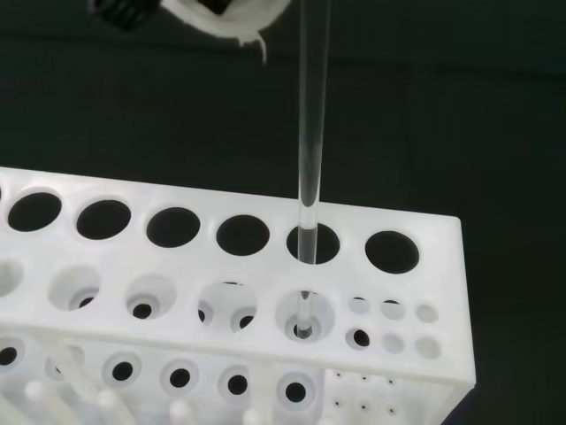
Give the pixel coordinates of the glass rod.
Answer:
(311, 133)

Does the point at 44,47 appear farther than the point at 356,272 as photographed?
Yes

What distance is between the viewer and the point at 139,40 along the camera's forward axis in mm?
431

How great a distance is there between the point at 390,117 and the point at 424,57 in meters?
0.08

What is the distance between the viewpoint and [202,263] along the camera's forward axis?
20.7 cm

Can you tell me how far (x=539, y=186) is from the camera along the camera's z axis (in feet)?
1.15

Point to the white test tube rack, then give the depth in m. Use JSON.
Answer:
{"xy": [266, 293], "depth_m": 0.200}

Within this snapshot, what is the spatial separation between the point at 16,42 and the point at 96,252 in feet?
0.97

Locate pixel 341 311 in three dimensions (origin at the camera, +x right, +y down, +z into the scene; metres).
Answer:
(0.021, 0.036, 0.197)

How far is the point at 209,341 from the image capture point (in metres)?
0.19

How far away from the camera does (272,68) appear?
414 mm

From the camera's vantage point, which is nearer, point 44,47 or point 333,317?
point 333,317

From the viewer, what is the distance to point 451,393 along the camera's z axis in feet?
0.63

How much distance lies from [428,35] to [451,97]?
0.07 m

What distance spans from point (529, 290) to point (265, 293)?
177 mm

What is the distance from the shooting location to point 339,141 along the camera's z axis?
370mm

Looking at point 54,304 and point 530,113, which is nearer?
point 54,304

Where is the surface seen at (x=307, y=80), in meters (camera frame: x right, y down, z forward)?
(0.007, -0.040, 0.163)

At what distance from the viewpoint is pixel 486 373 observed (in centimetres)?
27.4
